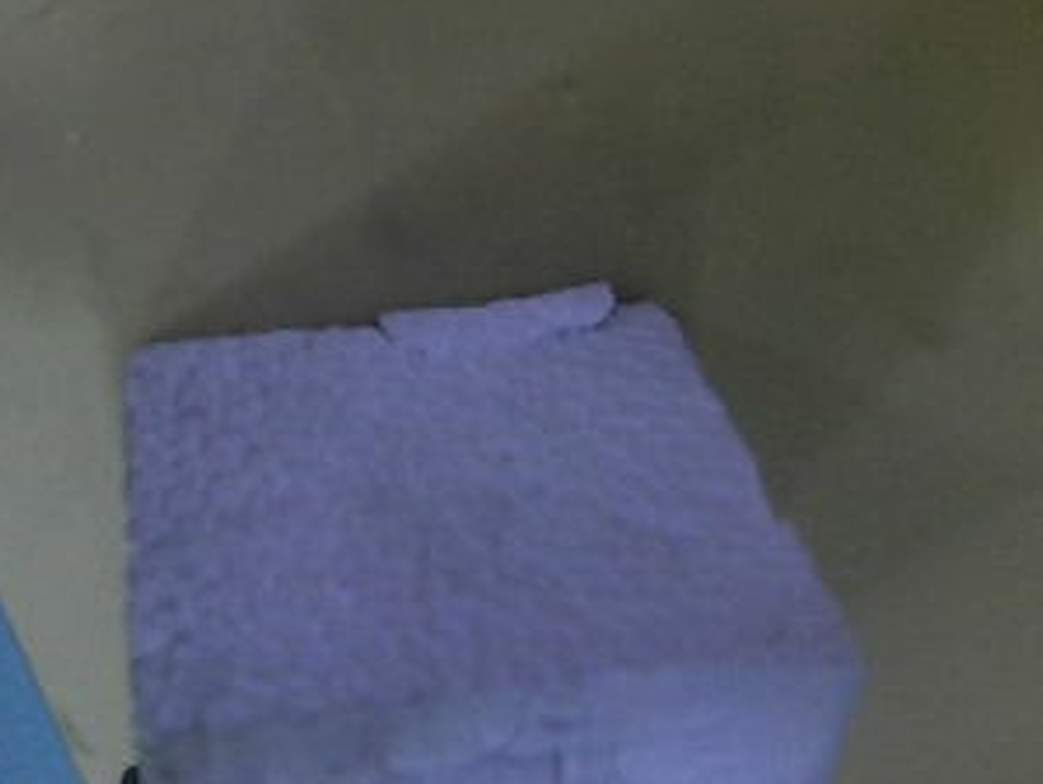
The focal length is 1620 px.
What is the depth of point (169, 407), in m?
0.157
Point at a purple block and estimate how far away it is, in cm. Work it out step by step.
Position in the image: (474, 652)
Edges: (134, 694), (855, 694)
Apparent size = 855 - 134 = 721 px
Real size ≈ 5.6 cm
Distance from the camera = focal length * real size / apparent size = 1620 * 5.6 / 721 = 12.6 cm
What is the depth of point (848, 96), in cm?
16.8
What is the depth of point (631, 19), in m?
0.161
